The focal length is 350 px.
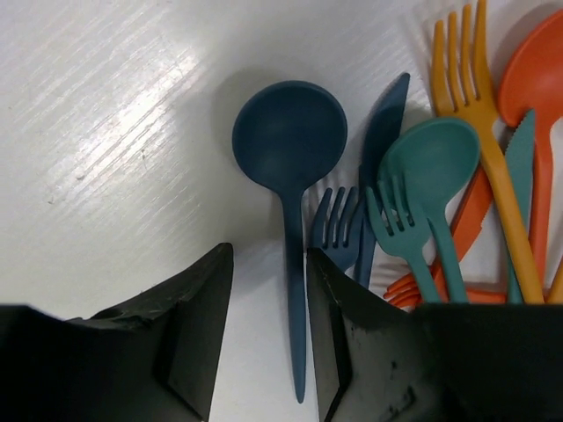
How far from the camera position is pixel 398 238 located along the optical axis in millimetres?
150

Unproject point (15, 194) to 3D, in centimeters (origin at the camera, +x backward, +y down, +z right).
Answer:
(-13.0, -0.7, -10.1)

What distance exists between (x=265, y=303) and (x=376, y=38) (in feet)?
0.400

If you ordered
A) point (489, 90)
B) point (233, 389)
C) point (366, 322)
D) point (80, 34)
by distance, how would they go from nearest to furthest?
point (366, 322) → point (80, 34) → point (489, 90) → point (233, 389)

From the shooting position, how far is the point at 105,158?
0.128 meters

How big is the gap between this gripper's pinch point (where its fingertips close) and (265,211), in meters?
0.018

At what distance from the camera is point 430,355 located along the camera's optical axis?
33 millimetres

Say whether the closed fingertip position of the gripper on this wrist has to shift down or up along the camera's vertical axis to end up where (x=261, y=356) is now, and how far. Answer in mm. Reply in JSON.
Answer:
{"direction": "down", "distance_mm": 58}

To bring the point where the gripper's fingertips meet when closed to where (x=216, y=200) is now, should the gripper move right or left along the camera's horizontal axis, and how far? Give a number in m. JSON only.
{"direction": "left", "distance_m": 0.020}

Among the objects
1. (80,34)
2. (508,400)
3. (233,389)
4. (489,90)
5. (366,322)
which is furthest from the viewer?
(233,389)

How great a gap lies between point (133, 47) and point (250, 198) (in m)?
0.067

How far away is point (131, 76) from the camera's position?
0.118 m

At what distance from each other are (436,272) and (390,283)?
0.022m

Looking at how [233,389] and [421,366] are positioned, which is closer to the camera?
[421,366]

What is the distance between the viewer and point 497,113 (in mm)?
134

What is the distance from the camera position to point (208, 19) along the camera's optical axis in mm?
113

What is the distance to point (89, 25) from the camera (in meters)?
0.110

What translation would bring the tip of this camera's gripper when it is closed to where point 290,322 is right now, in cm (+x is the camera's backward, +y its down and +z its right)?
(-2.0, 3.6, 1.1)

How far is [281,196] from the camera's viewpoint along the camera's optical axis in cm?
13.6

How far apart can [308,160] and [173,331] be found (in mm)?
78

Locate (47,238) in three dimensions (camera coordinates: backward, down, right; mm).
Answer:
(-139, 10, -95)

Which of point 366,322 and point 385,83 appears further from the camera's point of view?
point 385,83

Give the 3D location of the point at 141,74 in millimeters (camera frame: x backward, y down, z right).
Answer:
(-118, -48, -48)

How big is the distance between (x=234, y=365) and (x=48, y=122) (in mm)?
140

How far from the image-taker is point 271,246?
15.3 centimetres

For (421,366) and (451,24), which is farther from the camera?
(451,24)

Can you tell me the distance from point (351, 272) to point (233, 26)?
11.4cm
